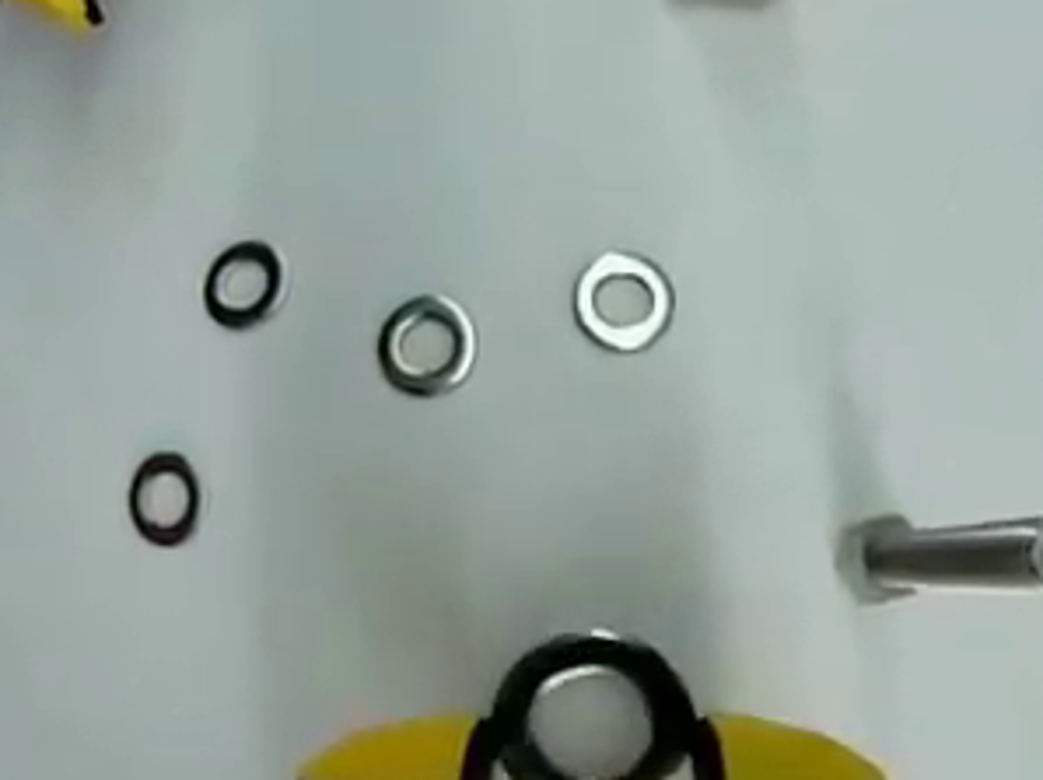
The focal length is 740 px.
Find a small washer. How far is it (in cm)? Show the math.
Location: (617, 267)
Opposite edges: (588, 268), (655, 335)
Apparent size = √((655 − 588)² + (335 − 268)²) = 95 px
True size ≈ 1.8 cm
Distance = focal length × true size / apparent size = 740 × 1.8 / 95 = 14.0 cm
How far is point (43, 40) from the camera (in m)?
0.165
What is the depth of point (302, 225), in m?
0.148
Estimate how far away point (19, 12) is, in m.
0.169
